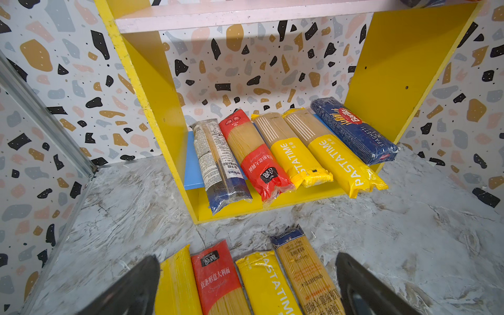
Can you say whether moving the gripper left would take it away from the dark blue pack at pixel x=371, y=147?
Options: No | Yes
Yes

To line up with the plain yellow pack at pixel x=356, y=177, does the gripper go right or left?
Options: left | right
right

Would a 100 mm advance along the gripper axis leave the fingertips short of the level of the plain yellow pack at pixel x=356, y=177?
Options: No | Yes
Yes

